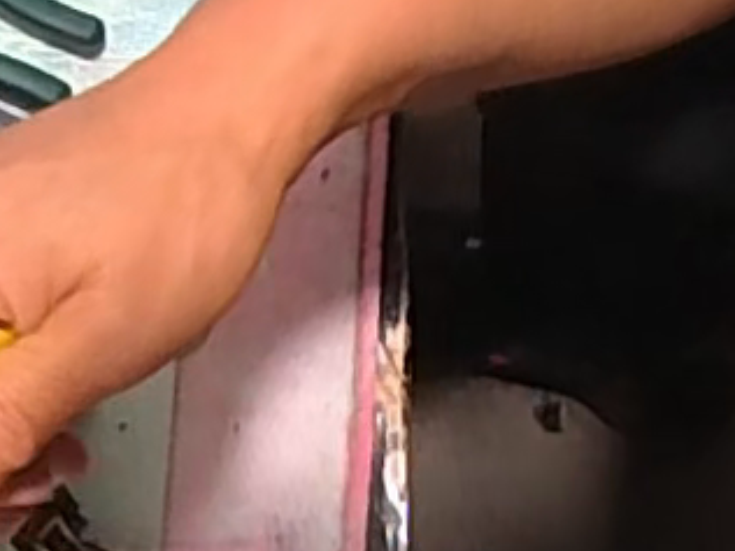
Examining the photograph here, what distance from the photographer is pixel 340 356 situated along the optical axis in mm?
512

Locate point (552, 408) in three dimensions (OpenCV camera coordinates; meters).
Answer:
(0.103, 0.076, 0.821)

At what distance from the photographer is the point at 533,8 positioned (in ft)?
1.084

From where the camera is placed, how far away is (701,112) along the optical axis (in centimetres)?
45.4

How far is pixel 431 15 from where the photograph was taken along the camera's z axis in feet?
1.022

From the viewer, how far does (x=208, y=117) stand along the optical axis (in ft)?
0.938

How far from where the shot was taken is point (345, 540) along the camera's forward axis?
493mm

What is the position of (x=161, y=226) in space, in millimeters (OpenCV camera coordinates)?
(-42, -10, 270)

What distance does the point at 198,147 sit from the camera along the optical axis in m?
0.279

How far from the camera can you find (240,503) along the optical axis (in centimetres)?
48.9

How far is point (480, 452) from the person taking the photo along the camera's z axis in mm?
805

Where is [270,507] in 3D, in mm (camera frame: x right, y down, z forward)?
(-36, 84, 490)
